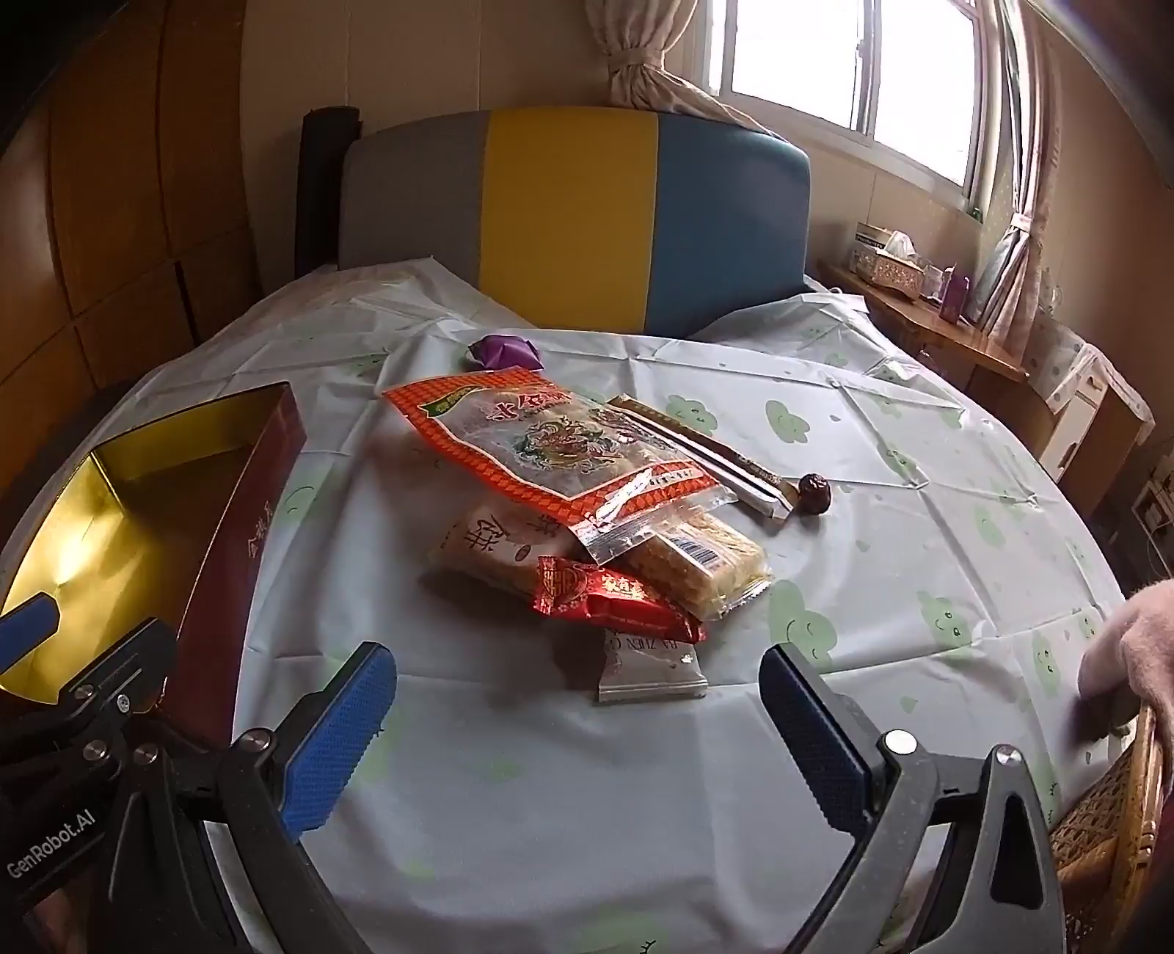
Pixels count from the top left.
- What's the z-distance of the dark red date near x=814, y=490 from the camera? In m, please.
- 0.293m
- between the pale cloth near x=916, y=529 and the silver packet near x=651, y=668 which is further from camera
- The pale cloth
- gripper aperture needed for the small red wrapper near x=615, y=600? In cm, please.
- 2.7cm
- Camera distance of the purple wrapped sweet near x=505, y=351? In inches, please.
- 15.2in
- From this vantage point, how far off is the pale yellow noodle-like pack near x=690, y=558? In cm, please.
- 20.3cm
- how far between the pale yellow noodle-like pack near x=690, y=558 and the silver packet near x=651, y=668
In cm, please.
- 5.4cm
